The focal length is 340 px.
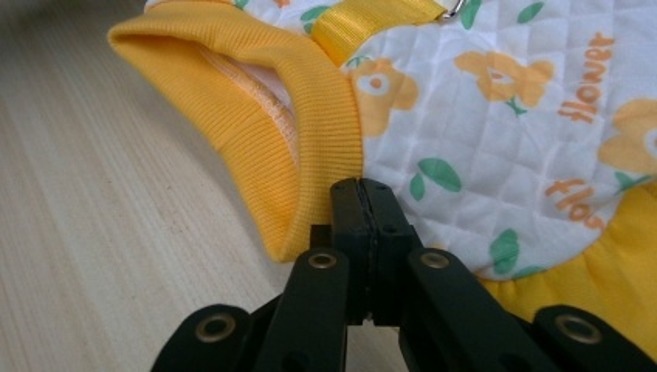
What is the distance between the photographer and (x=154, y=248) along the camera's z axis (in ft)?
0.44

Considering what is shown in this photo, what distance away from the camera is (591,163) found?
0.322 feet

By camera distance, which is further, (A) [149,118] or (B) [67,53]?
(B) [67,53]

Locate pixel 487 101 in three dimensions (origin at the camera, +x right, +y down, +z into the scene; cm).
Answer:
(5.1, -2.7, 10.7)

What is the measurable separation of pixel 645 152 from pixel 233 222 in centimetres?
13.3

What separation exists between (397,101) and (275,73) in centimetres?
4.0

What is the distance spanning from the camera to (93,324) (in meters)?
0.13

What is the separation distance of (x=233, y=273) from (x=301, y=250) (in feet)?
0.15

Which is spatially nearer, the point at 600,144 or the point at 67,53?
the point at 600,144

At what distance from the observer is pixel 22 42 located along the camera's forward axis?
0.614 feet

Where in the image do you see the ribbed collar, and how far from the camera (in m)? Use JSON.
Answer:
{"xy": [264, 117], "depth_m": 0.102}

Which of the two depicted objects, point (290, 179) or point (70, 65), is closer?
point (290, 179)

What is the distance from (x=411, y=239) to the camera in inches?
2.86

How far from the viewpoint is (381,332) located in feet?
0.37

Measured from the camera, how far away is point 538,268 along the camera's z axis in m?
0.09

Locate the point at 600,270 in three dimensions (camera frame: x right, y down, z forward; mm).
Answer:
(73, 23, 89)

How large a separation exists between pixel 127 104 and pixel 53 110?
41 millimetres

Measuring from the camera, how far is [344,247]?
7.4 centimetres
